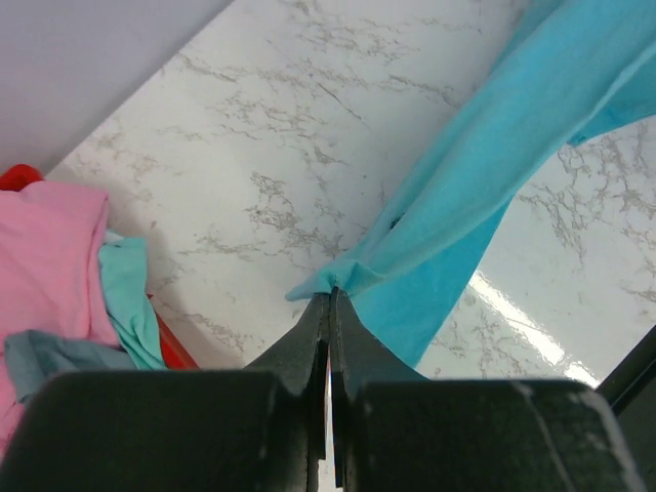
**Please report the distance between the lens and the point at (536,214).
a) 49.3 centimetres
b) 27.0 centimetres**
a) 49.3 centimetres

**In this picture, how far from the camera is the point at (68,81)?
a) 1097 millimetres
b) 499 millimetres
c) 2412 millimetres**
b) 499 millimetres

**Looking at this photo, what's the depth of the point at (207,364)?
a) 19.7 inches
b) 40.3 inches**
a) 19.7 inches

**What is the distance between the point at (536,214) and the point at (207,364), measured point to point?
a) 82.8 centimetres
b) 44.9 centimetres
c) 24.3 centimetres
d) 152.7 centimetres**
b) 44.9 centimetres

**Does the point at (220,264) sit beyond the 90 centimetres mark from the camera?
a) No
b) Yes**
a) No

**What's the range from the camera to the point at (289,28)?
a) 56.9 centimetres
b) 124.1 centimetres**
a) 56.9 centimetres

